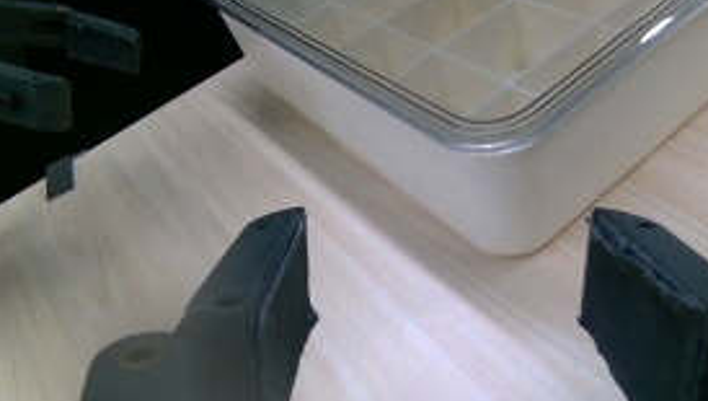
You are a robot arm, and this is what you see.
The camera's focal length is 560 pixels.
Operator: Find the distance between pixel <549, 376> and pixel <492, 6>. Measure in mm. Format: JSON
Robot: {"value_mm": 234}
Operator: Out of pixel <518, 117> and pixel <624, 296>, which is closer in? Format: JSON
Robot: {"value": "pixel <624, 296>"}
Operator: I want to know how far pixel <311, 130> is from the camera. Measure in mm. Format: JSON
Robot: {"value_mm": 380}
